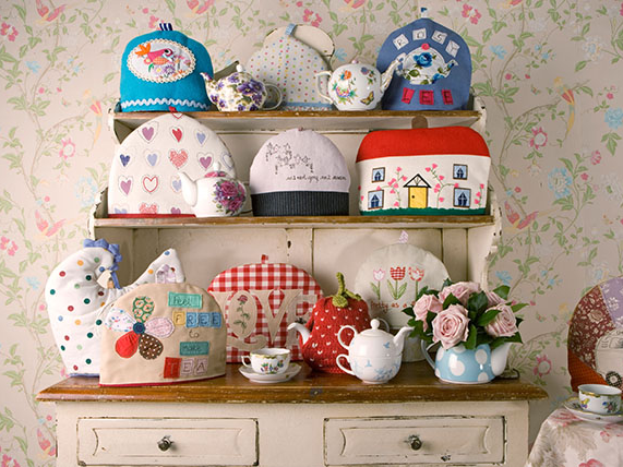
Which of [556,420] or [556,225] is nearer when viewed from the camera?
[556,420]

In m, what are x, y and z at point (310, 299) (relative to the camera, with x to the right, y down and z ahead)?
(0.00, 0.21, 1.85)

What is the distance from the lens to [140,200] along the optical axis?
67.9 inches

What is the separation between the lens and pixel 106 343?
152 centimetres

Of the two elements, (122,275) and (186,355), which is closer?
(186,355)

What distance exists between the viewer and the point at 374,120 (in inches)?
69.4

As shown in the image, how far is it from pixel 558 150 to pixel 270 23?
104 cm

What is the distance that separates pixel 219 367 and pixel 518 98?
128cm

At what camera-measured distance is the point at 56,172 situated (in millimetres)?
1972

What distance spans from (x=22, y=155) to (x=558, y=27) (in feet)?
5.98

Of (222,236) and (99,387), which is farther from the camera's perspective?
(222,236)

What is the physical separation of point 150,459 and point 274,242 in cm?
75

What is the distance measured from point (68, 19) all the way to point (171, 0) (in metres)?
0.35

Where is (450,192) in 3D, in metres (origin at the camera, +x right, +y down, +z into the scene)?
(0.39, -0.11, 1.64)

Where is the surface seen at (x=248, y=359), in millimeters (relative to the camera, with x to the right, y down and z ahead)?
(-184, 367, 1722)

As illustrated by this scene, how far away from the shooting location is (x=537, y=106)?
1.92m

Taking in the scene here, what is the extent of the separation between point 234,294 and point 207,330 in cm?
27

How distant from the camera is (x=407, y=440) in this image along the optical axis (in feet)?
4.82

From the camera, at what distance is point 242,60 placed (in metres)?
1.96

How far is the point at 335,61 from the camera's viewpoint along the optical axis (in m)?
1.94

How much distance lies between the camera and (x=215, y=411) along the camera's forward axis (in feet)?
4.89
